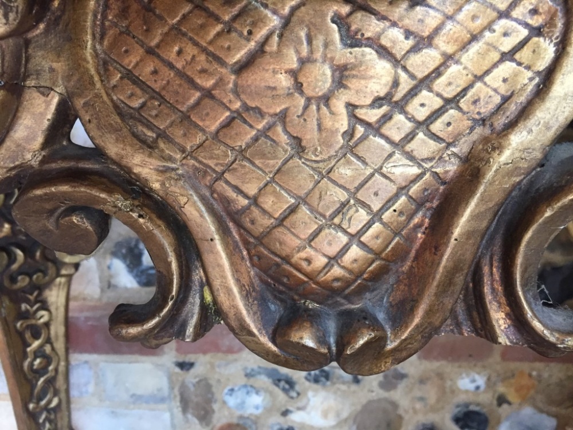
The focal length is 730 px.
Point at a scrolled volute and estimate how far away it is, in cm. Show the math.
Position in the image: (85, 225)
Opposite edges: (46, 164), (207, 329)
Apparent size = √((207 - 46)² + (329 - 164)²) = 231 px
Physical size ≈ 10.0 cm
Distance = focal length × physical size / apparent size = 730 × 10.0 / 231 = 31.6 cm
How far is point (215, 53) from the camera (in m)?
0.276
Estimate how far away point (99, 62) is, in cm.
28.9
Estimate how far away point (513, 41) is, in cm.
27.1
